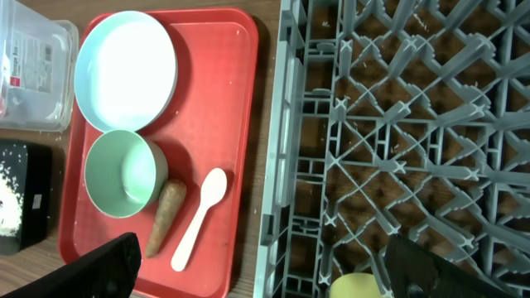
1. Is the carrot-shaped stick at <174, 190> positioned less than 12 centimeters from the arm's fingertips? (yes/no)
No
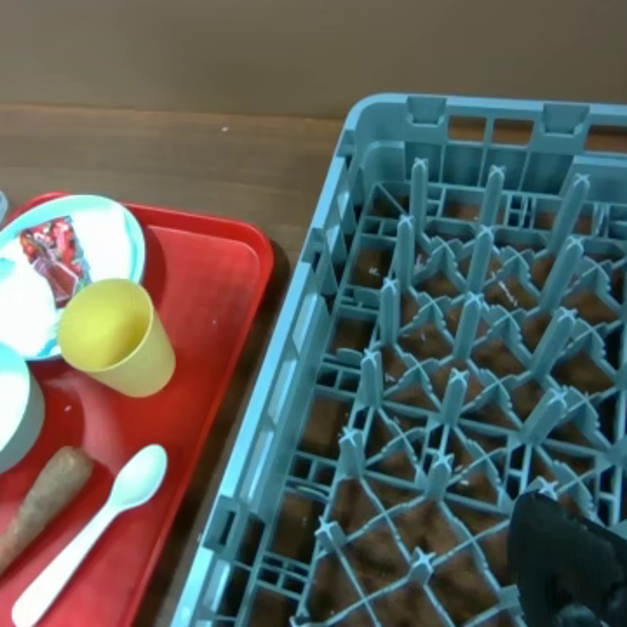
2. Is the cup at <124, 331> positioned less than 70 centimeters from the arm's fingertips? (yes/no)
Yes
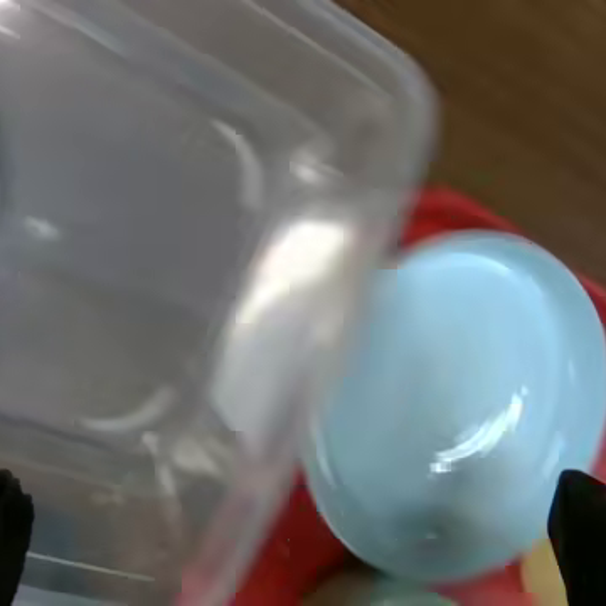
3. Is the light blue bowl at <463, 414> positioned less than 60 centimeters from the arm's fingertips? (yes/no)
Yes
